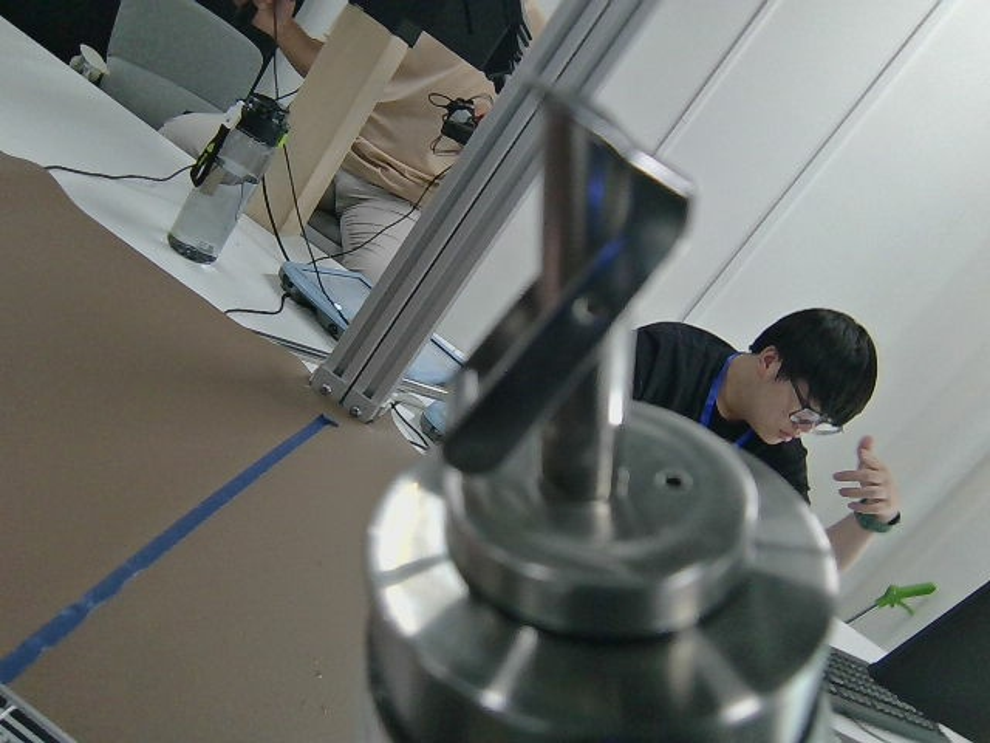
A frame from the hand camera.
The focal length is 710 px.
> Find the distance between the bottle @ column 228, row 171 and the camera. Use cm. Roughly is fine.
The camera is 94 cm from the bottle @ column 228, row 171.
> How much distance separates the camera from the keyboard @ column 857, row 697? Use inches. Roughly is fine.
40 in or so.
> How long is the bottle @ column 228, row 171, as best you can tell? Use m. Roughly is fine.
About 0.24 m, I think.
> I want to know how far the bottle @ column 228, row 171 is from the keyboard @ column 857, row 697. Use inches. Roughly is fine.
Just about 45 in.
